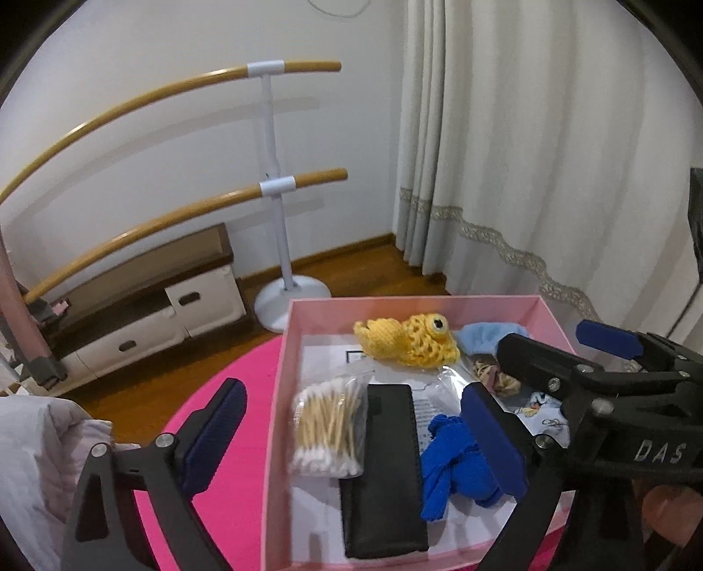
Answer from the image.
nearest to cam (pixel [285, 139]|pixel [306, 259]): Pixel [285, 139]
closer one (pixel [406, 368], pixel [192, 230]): Pixel [406, 368]
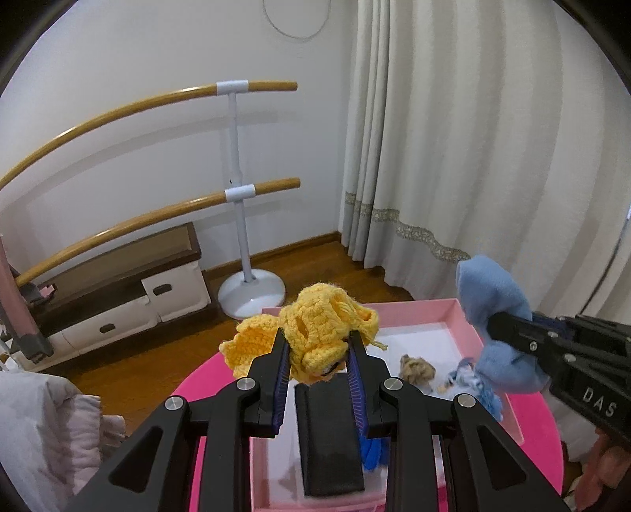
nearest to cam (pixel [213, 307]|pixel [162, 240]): Pixel [162, 240]
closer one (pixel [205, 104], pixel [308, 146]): Pixel [205, 104]
